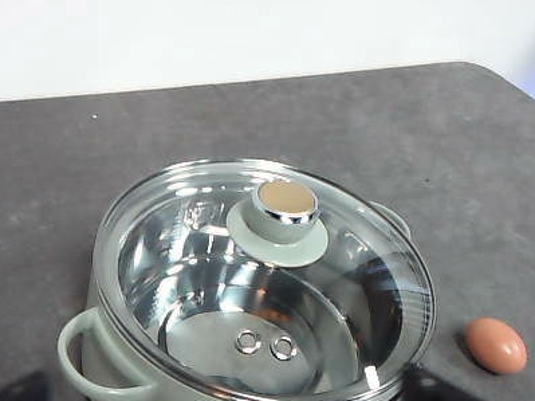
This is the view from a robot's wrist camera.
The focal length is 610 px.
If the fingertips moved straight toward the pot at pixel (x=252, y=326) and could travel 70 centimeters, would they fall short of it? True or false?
False
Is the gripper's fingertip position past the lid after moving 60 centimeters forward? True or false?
True
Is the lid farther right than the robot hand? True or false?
True
